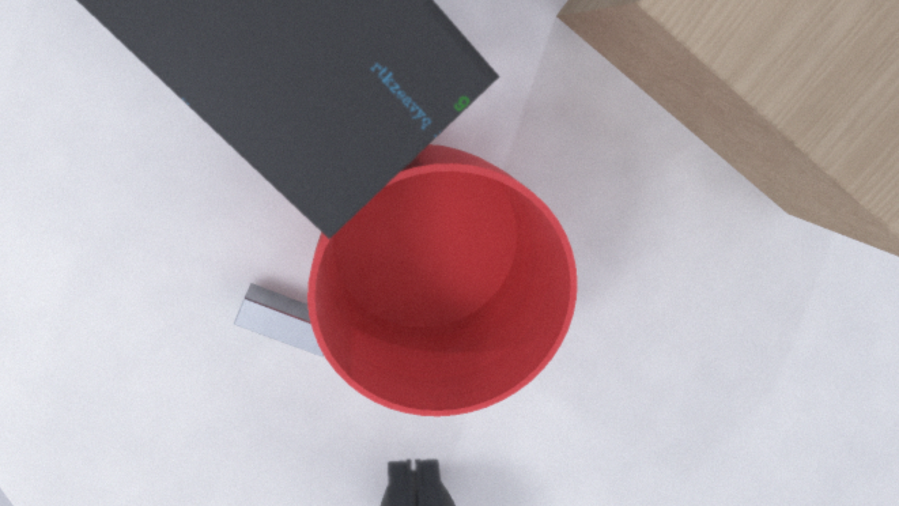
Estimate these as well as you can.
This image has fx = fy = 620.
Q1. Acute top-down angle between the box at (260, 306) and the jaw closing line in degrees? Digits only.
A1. 26

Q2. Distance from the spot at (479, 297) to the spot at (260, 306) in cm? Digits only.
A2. 12

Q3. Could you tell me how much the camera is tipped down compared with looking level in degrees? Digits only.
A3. 70

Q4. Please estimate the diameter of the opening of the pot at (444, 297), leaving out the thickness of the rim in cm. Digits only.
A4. 11

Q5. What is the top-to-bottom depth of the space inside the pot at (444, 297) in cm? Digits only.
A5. 8

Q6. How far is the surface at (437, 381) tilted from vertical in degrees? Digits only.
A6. 1

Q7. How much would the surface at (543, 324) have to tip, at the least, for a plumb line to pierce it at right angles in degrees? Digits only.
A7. 89

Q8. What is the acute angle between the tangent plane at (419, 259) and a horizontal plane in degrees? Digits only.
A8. 0

